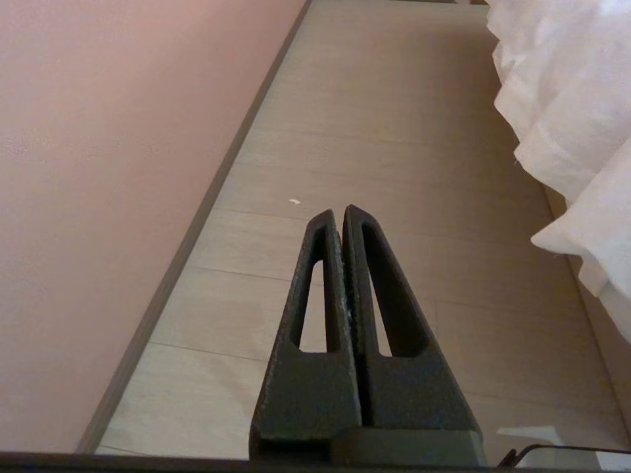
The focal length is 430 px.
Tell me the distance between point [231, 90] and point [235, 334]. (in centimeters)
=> 66.9 centimeters
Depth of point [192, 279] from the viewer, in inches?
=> 37.4 inches
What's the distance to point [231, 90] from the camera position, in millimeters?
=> 1159 millimeters
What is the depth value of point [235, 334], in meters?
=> 0.857 meters
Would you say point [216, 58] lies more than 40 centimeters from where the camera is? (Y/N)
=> Y
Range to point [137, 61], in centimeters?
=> 69.8 centimeters
